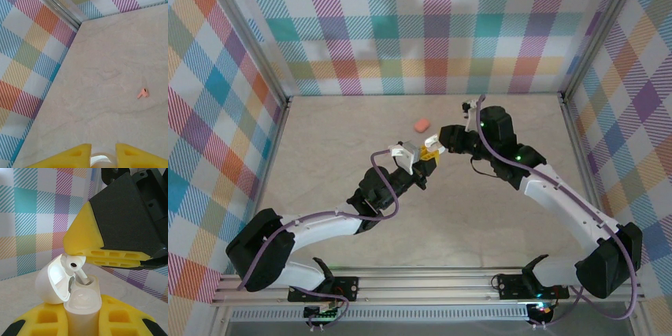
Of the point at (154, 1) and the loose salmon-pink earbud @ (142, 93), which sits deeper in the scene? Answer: The point at (154, 1)
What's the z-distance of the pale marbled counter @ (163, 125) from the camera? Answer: 36.8 cm
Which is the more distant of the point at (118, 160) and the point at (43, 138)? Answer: The point at (43, 138)
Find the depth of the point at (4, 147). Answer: 71.8 cm
